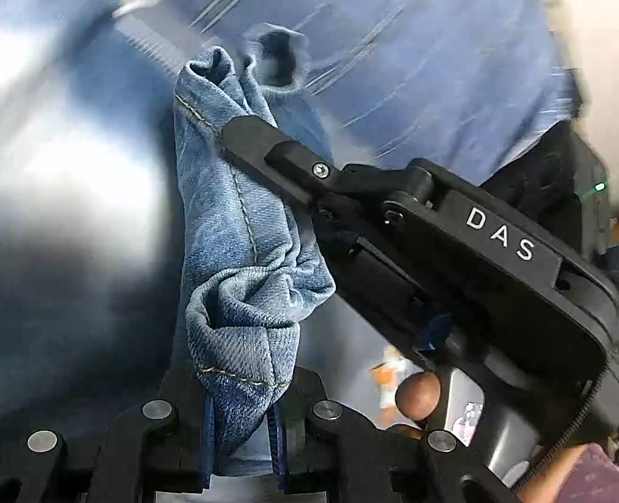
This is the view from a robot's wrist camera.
Quick check: how far is the bunched leg hem at (244, 340) from point (167, 456), in cm?

roughly 3.5cm

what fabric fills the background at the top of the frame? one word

Denim

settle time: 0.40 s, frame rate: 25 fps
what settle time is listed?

The settle time is 0.40 s.

The bunched leg hem at (244, 340) or point (484, 12), farther from camera?

point (484, 12)

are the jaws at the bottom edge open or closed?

Closed on the fabric

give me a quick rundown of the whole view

A bunched piece of blue clothing with tan stitching is in the middle of the view. A second black gripper marked DAS reaches in from the right, with part of a person's hand visible below it. The background is blurred, with a bright pale patch on the left.

